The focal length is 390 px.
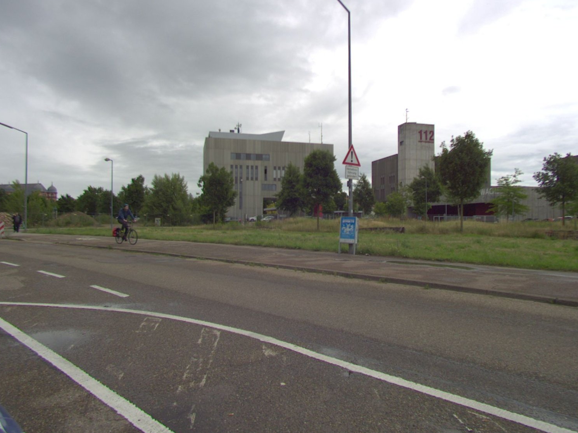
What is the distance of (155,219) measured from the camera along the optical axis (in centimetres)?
6340

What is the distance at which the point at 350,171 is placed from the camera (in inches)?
521

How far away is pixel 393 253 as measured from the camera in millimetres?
12478

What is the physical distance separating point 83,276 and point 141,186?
40818 mm

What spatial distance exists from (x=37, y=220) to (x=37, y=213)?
1.18 m

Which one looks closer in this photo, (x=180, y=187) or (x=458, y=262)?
(x=458, y=262)

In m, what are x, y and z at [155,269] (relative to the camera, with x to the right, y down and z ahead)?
(-3.61, 1.40, 10.53)

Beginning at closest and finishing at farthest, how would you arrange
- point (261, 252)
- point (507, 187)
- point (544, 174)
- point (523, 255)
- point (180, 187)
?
point (523, 255) → point (261, 252) → point (544, 174) → point (507, 187) → point (180, 187)

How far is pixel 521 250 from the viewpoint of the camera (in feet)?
43.2

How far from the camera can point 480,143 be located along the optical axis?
25.0 metres

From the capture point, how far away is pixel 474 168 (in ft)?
79.3

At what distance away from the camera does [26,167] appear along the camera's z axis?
109 feet

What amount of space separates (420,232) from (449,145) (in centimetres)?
605

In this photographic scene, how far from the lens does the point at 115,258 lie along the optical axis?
1460 cm

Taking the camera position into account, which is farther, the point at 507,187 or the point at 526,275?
the point at 507,187

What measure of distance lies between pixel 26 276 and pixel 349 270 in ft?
26.2

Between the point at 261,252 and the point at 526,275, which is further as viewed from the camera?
the point at 261,252

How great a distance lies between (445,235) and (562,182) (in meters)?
16.5

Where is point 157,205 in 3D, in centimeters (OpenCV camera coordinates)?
(-2115, -168, 6258)

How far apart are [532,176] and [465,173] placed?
15011 millimetres

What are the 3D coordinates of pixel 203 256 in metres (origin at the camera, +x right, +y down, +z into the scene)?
(-3.05, 1.38, 13.89)

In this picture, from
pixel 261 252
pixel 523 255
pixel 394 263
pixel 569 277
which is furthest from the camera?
pixel 261 252

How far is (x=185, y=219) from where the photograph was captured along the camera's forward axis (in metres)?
65.3
